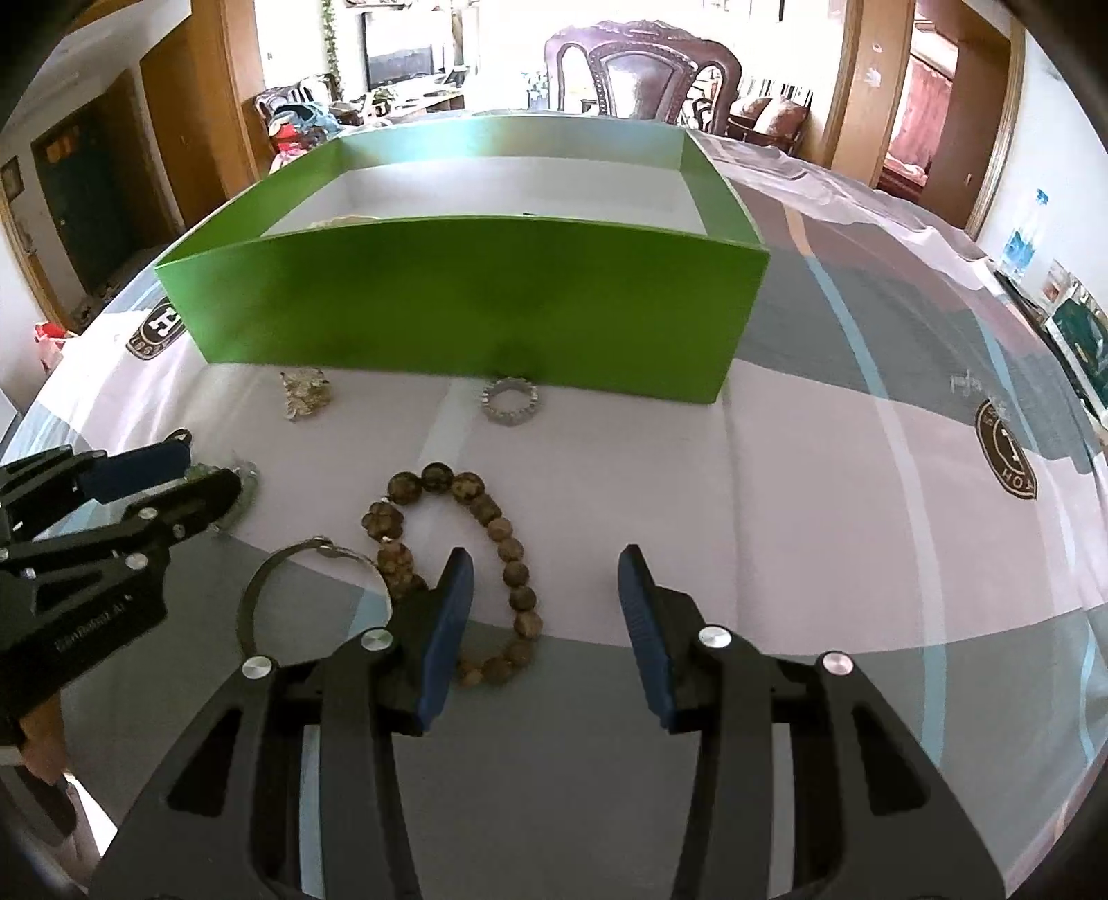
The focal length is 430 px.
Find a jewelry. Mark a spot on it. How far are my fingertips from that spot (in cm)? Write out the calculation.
Where the fingertips would meet: pixel (551, 568), depth ≈ 12.9 cm
Jewelry: pixel (505, 417), depth ≈ 16.3 cm
Ahead = object depth − fingertip depth = 16.3 − 12.9 = 3.4 cm
Right of the fingertips ≈ -1.7 cm
Down from the fingertips ≈ -4.9 cm
Total distance = √(ahead² + right² + down²) = √(3.4² + (-1.7)² + (-4.9)²) = 6.2 cm
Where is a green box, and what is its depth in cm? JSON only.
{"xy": [624, 307], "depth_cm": 13.7}
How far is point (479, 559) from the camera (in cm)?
13.3
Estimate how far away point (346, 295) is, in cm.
14.6
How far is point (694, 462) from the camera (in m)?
0.154
